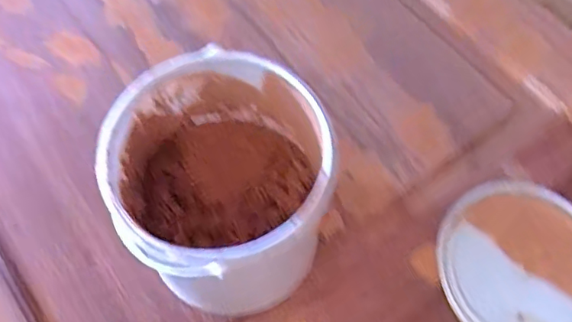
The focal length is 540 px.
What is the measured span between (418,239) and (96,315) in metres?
0.342

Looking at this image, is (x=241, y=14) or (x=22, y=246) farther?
(x=241, y=14)

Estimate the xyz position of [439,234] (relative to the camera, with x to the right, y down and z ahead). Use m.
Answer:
(0.160, 0.077, 0.569)

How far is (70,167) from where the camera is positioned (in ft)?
2.075

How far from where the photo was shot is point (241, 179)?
0.516 metres

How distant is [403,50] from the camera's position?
749 millimetres

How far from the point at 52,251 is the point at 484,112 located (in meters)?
0.530

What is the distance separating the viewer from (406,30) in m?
0.754

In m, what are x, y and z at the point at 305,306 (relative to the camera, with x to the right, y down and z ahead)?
(0.020, 0.146, 0.545)

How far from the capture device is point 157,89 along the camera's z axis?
0.459 m

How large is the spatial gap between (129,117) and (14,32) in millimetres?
383

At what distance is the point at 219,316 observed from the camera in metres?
0.546

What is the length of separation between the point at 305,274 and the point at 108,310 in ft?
0.677

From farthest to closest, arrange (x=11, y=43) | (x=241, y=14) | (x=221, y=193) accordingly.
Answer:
(x=241, y=14), (x=11, y=43), (x=221, y=193)

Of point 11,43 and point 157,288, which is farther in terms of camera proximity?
point 11,43

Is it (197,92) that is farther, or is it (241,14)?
(241,14)

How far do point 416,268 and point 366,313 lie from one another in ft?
0.230

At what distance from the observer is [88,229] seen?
59.6 cm

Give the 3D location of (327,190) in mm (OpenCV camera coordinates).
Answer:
(31, 22, 406)

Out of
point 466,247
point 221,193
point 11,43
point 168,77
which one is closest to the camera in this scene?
point 168,77

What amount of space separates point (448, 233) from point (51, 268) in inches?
16.57

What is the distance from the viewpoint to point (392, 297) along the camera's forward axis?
1.787 ft

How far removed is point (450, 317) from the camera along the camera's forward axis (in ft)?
1.766
